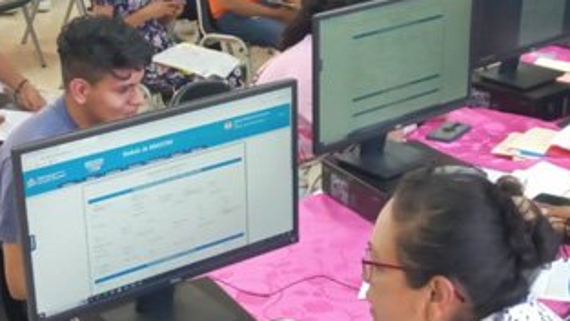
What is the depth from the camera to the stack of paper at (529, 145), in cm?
296.7
